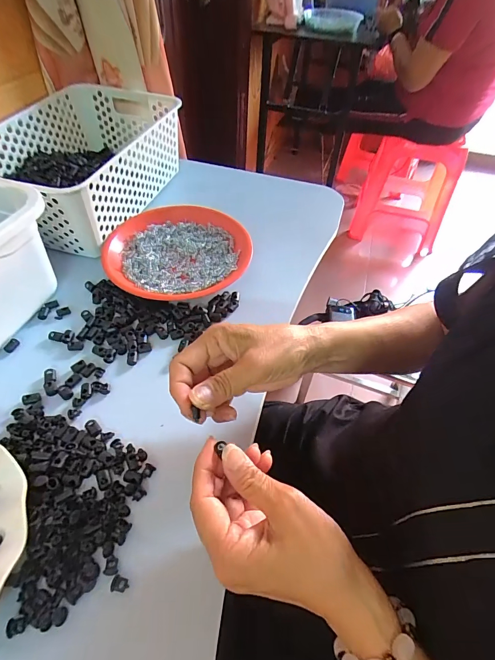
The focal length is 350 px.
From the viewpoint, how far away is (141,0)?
0.517 metres

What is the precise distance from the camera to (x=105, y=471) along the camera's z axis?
297mm

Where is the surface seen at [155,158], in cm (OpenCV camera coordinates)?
(-14.2, -26.7, 53.8)

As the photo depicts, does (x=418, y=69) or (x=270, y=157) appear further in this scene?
(x=270, y=157)

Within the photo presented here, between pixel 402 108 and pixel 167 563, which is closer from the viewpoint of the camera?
pixel 167 563

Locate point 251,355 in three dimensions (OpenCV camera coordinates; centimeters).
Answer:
(0.3, 2.0, 27.3)

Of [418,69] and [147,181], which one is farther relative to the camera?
[418,69]

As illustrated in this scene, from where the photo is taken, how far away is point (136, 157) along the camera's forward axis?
1.582 ft

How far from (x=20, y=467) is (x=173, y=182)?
0.503 metres

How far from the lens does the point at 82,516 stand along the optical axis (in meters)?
0.271

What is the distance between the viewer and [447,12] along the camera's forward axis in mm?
925

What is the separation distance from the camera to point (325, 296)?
4.943 ft

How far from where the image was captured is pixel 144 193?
1.765ft

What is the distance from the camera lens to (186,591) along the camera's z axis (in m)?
0.249

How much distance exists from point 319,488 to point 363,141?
1740mm

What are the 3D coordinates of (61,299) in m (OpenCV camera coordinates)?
(-0.231, -0.038, 0.431)

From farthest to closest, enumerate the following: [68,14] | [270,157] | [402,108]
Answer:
[270,157], [402,108], [68,14]

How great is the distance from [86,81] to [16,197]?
13.92 inches

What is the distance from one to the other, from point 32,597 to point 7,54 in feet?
2.141

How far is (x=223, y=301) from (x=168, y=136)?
1.020ft

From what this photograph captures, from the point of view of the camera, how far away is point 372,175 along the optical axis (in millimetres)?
1449

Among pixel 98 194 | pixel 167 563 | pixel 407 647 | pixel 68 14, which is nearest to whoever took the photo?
pixel 407 647

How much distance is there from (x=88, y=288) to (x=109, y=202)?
0.119m
